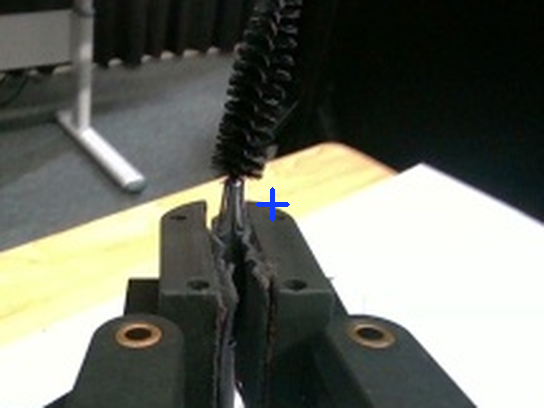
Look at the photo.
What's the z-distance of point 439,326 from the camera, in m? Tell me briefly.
Somewhere near 0.36 metres.
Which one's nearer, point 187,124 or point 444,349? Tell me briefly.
Point 444,349 sits closer.
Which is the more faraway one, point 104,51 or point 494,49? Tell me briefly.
Point 104,51 is deeper.
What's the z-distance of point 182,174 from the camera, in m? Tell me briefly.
1.64 metres or so.
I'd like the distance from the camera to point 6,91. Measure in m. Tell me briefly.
The camera is 1.89 metres from point 6,91.
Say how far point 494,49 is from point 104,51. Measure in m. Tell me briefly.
Roughly 1.50 metres.
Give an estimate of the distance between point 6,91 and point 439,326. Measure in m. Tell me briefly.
It comes to 1.93 metres.
